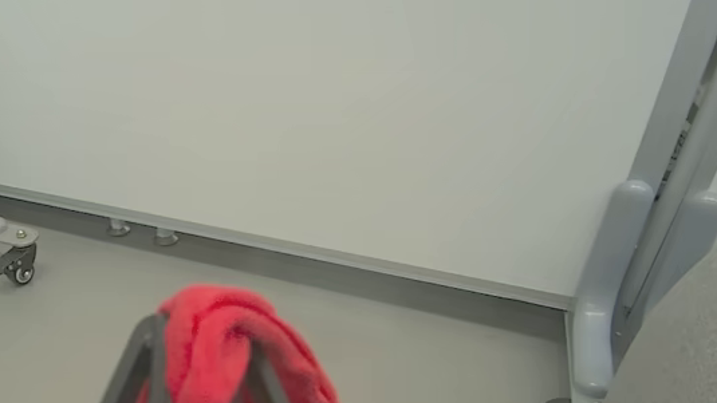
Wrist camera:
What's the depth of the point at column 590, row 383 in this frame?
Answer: roughly 75.9 cm
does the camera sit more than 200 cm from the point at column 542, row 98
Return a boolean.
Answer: false
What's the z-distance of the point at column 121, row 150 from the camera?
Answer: roughly 92.4 cm
